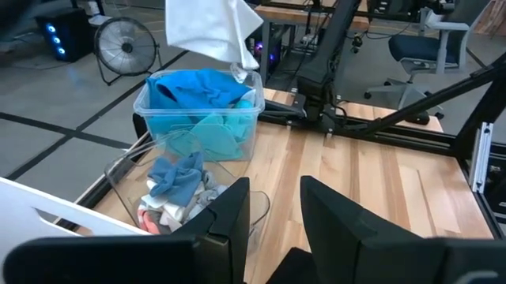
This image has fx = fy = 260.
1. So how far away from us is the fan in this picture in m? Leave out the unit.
2.40
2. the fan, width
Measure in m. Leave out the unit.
0.54
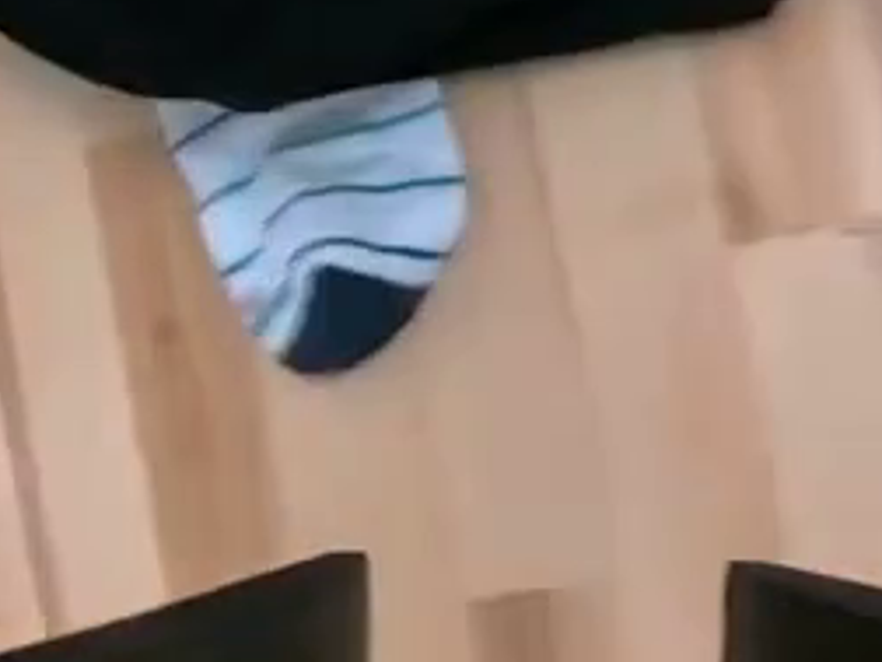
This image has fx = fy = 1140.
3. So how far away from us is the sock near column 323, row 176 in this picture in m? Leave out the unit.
0.31
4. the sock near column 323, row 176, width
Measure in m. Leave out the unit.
0.07
